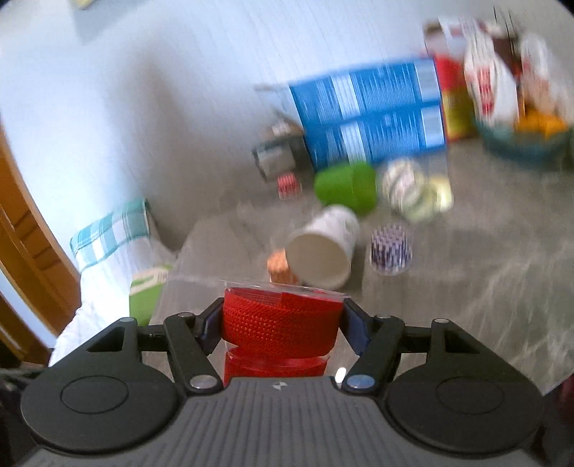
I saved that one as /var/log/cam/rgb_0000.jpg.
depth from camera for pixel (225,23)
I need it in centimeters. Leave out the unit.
55.9
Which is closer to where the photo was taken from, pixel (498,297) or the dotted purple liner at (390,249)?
pixel (498,297)
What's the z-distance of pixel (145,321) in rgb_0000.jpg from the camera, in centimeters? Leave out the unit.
46.3
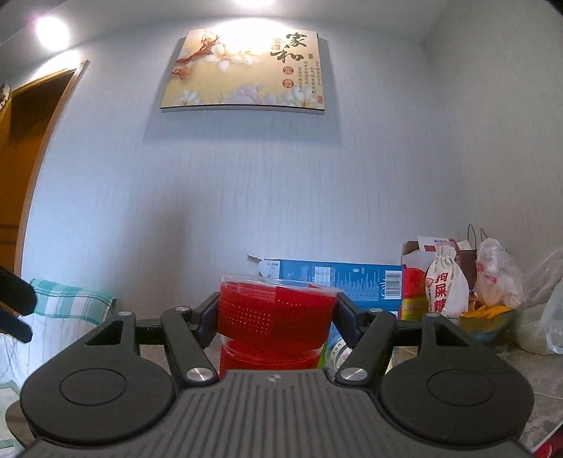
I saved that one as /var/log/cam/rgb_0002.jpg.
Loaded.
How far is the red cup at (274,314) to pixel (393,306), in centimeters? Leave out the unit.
57.1
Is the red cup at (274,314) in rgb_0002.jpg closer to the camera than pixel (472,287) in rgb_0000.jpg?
yes
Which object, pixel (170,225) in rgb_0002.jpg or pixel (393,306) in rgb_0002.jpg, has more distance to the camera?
pixel (170,225) in rgb_0002.jpg
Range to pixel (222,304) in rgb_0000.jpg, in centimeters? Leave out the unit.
12.2
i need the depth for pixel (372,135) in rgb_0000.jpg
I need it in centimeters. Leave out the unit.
49.2
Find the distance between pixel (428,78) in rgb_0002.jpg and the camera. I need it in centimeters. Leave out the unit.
109.8
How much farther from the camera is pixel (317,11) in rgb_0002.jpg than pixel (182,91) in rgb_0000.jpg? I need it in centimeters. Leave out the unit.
41.4
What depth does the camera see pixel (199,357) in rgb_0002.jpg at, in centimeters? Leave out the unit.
6.6
